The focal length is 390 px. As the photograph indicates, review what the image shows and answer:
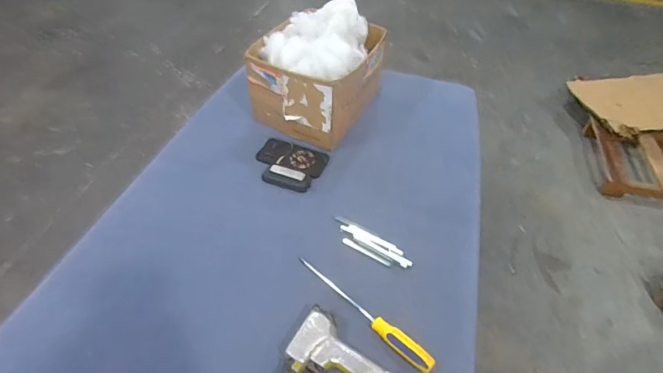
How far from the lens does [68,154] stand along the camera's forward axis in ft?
6.384

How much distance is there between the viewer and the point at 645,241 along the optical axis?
67.47 inches

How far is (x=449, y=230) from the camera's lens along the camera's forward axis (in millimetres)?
812

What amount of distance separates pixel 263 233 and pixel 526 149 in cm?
181.2

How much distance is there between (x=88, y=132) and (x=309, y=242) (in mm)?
1811

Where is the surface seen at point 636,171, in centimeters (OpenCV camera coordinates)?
(152.4, -7.6, 194.1)

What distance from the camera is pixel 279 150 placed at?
0.946m

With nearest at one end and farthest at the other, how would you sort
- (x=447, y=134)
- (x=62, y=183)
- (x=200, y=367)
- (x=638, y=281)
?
(x=200, y=367)
(x=447, y=134)
(x=638, y=281)
(x=62, y=183)

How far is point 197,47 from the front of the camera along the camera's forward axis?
2657mm

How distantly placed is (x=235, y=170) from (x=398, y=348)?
0.518 metres

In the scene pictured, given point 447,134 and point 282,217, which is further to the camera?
point 447,134

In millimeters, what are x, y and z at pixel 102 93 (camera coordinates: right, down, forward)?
(-1327, -540, 2277)

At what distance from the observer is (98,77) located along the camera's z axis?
7.690 ft

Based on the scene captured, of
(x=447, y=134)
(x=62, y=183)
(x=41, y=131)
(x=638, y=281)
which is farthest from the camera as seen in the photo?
(x=41, y=131)

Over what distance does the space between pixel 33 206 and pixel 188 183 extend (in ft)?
4.223

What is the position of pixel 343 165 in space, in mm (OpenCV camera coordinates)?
(29, -49, 921)

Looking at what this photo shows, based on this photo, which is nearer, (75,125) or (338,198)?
(338,198)

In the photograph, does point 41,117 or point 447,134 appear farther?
point 41,117

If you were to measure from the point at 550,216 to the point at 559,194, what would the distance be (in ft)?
0.626

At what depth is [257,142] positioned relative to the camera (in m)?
0.971

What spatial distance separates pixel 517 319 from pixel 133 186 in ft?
4.427

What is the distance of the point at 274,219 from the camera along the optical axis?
814mm

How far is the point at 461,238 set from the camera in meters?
0.804
